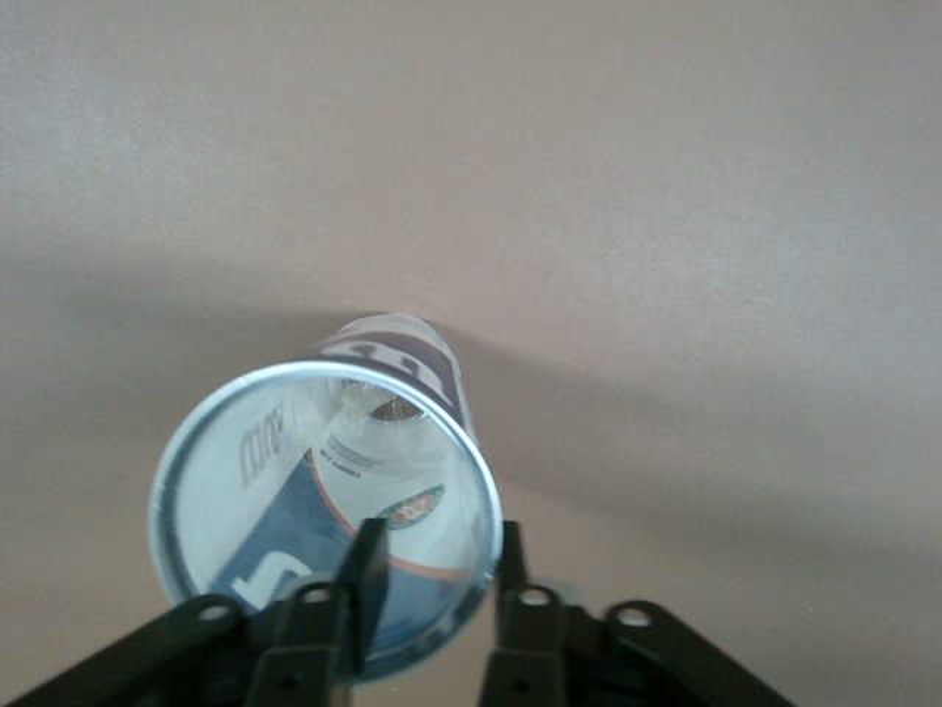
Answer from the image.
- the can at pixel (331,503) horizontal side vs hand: left
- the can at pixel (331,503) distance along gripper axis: 4.5 centimeters
